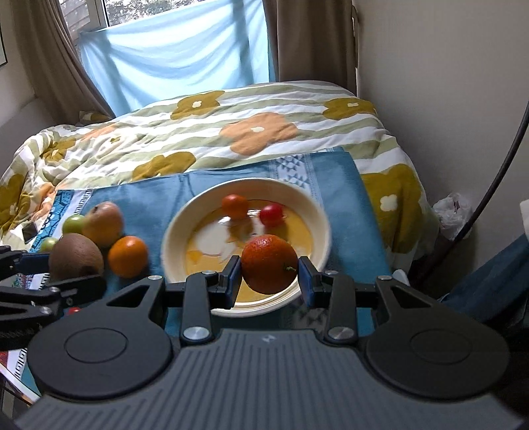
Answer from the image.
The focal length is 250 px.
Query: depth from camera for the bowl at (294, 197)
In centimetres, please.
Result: 33.4 cm, roughly.
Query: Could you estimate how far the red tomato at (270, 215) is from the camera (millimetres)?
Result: 313 mm.
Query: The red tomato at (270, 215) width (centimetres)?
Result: About 3.1 cm across.
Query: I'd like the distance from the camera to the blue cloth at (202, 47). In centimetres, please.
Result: That's 132.8 cm.
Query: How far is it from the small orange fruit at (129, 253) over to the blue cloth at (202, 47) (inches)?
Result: Somewhere around 59.9 in.
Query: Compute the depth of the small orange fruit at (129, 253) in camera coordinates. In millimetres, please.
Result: Around 274 mm.
